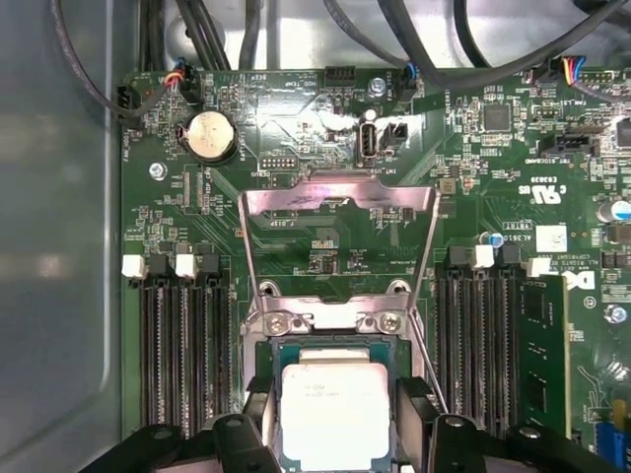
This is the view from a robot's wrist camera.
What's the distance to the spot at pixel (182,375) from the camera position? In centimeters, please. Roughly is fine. about 16 centimeters
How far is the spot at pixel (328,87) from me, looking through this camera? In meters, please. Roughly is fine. about 0.17 meters
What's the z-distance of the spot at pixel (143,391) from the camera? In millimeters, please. about 163 millimeters
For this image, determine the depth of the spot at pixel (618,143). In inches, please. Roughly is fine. about 7 inches
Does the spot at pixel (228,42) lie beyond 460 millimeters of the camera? nope
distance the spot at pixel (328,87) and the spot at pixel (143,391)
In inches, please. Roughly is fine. about 6 inches
